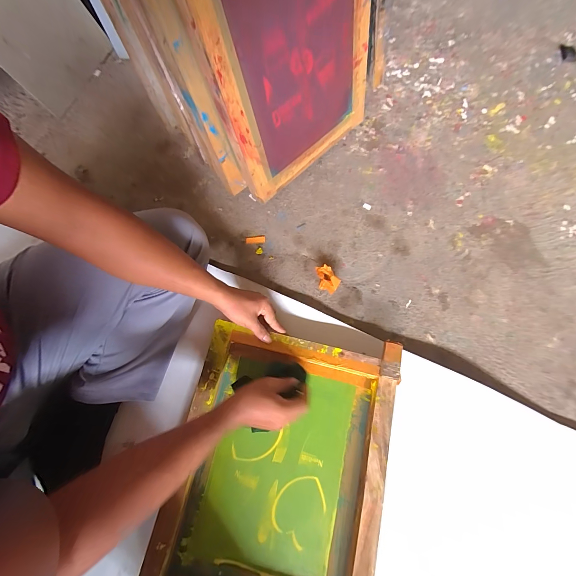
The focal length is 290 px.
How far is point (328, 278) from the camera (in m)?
0.642
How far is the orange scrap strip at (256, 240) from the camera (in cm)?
68.7
